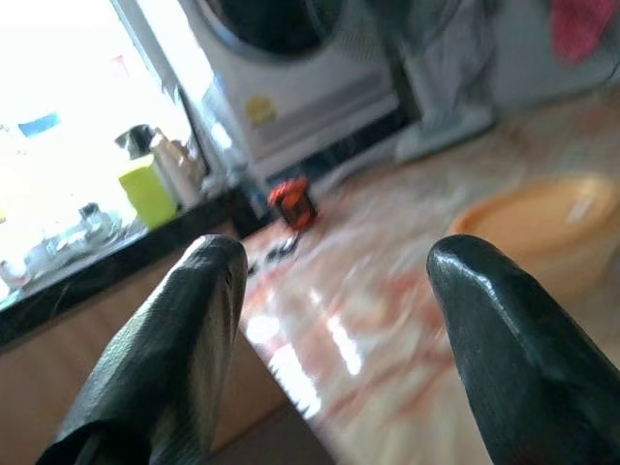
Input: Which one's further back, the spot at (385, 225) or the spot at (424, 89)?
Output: the spot at (424, 89)
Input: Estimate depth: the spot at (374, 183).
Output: approx. 90.9 cm
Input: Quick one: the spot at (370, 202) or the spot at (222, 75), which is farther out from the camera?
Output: the spot at (222, 75)
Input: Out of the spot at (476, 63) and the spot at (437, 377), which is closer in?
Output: the spot at (437, 377)
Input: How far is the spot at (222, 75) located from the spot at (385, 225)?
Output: approx. 75.4 cm
